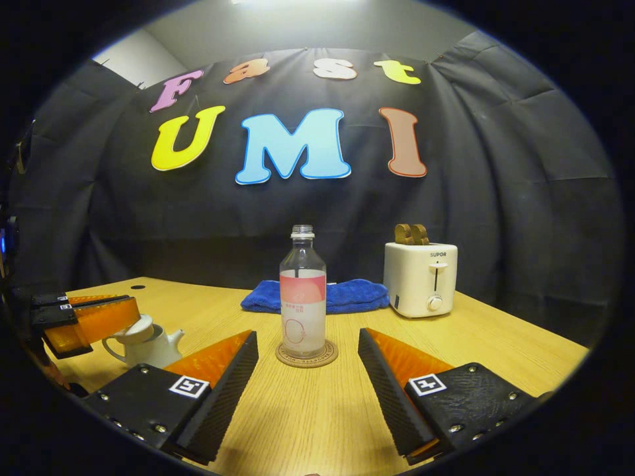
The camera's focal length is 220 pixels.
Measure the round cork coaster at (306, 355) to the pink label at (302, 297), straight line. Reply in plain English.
The estimated distance from the pink label at (302, 297) to the round cork coaster at (306, 355) is 8.8 centimeters.
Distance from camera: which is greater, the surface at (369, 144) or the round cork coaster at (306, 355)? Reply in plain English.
For the surface at (369, 144) versus the round cork coaster at (306, 355), the deeper object is the surface at (369, 144).
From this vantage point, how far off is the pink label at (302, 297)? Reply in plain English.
In this image, the depth of the pink label at (302, 297) is roughly 20.3 centimeters.
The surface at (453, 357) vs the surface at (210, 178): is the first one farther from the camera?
Nope.
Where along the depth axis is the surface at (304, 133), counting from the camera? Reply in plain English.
The range from the camera to the surface at (304, 133) is 53.5 centimeters.
